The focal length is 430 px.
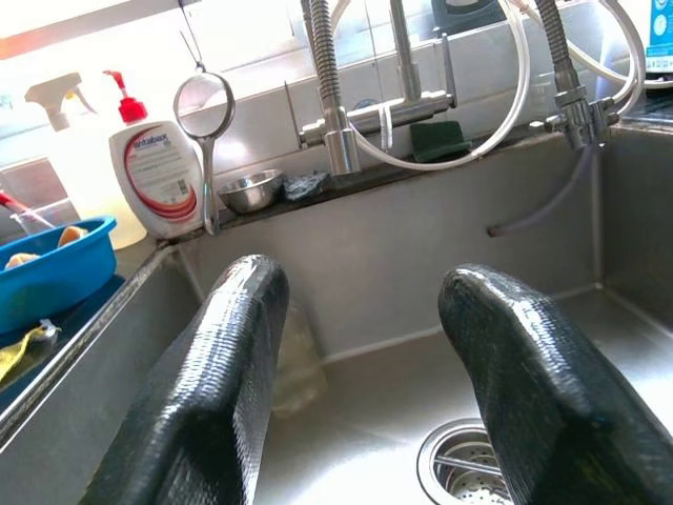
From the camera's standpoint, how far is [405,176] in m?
0.500

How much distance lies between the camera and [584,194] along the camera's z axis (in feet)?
1.738

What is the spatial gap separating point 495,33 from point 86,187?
53.5 cm

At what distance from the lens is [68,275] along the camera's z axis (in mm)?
358

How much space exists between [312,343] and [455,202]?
25.2 centimetres

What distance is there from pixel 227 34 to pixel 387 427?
0.552m

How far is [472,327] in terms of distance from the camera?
8.6 cm

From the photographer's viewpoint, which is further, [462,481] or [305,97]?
[305,97]

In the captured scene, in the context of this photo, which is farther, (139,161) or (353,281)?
(353,281)

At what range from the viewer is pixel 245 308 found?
70 millimetres

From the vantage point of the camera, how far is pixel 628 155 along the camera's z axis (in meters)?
0.459

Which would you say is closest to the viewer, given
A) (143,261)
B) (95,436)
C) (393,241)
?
(95,436)

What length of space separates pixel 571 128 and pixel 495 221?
177 mm

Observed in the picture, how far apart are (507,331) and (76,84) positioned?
1.856ft

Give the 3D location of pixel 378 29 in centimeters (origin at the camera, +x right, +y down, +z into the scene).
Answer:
(4.2, -26.8, 51.0)

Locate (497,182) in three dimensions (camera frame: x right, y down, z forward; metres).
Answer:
(0.191, -0.083, 0.517)

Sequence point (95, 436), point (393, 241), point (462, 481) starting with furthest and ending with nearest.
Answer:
point (393, 241), point (462, 481), point (95, 436)

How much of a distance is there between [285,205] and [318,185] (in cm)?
4.6

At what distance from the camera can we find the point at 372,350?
592 mm

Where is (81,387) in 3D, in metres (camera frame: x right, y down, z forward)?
(-0.183, 0.096, 0.289)

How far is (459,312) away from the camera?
92mm

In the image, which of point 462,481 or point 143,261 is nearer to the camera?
point 462,481

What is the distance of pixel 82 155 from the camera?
48.9 cm
